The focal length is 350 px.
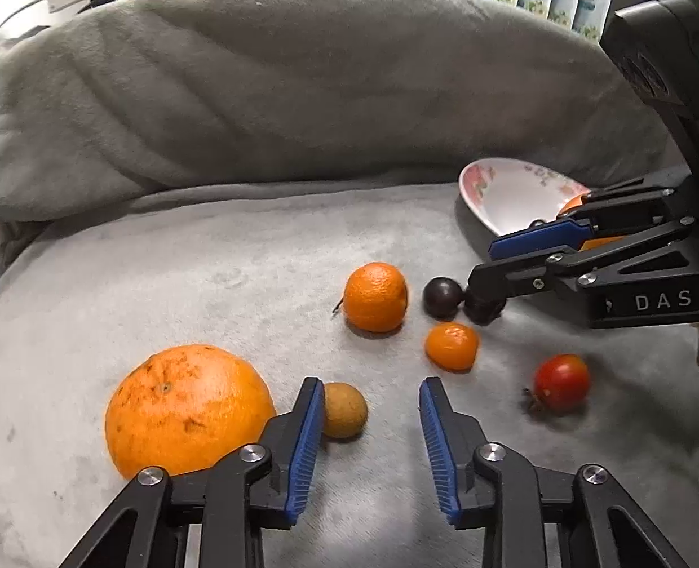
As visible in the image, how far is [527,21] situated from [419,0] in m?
0.112

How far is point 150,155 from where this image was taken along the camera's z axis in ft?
0.787

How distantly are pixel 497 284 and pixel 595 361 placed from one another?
0.101 m

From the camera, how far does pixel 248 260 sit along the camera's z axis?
226mm

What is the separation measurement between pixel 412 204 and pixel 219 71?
189 mm

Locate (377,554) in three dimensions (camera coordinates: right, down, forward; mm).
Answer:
(9, 106, 106)

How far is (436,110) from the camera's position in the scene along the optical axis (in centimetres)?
25.9

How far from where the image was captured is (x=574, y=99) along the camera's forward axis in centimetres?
27.7

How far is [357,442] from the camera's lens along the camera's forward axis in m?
0.144

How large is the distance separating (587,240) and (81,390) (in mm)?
286

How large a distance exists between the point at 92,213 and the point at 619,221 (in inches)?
15.32

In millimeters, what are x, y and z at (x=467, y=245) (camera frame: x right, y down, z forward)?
(88, -30, 251)

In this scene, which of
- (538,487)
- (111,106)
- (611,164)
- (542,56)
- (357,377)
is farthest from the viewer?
(611,164)

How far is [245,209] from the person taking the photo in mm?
269

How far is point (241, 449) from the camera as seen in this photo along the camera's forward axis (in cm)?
7.7

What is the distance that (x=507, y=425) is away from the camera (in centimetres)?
14.9

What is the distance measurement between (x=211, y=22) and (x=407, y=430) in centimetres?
28.1

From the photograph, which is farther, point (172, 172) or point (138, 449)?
point (172, 172)

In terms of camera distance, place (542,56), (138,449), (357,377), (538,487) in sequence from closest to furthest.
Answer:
(538,487)
(138,449)
(357,377)
(542,56)

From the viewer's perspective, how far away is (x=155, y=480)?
2.45 inches

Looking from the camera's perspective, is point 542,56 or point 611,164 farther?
point 611,164

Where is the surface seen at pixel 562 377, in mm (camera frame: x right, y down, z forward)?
(106, 46, 145)

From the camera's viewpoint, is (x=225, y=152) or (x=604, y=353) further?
(x=225, y=152)
